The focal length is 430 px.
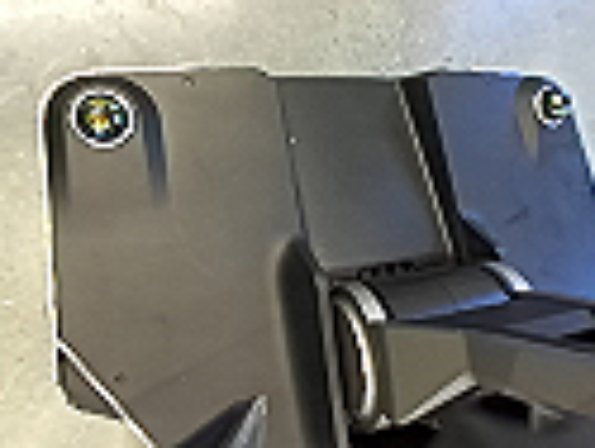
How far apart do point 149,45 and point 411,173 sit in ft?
1.609

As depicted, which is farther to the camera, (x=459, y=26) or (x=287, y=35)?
(x=459, y=26)

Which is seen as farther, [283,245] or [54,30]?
[54,30]

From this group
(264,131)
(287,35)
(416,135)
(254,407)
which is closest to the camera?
(254,407)

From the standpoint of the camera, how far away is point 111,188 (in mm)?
407

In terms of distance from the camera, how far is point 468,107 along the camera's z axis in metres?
0.535

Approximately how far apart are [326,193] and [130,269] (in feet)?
0.717

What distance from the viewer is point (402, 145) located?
21.39 inches

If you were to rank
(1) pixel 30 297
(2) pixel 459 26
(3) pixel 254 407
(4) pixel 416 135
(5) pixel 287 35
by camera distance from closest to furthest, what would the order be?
(3) pixel 254 407 < (4) pixel 416 135 < (1) pixel 30 297 < (5) pixel 287 35 < (2) pixel 459 26

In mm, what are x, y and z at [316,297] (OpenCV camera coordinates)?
(18, 66, 387)

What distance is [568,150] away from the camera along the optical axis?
56.4 centimetres

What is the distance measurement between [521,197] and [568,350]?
0.330 metres

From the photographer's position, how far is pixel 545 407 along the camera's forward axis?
242 mm

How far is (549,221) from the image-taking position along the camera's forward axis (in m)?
0.532

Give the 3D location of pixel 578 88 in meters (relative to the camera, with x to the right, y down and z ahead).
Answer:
(0.668, -0.323, 0.988)

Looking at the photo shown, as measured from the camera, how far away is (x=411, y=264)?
0.496 meters

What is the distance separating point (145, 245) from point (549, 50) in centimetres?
101.5

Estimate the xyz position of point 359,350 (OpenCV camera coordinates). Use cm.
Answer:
(5.1, 10.3, 35.1)

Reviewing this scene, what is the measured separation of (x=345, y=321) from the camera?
364 millimetres

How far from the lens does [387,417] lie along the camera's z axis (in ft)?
1.120

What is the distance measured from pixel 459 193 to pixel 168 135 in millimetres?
329

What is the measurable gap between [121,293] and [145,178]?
10.7 cm

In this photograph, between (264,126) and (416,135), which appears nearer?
(264,126)
